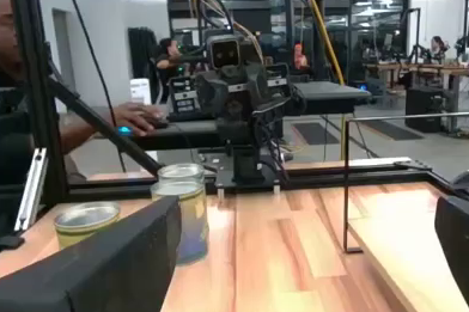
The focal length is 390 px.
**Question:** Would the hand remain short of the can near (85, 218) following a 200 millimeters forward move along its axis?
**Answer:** yes

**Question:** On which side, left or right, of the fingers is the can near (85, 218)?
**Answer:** left

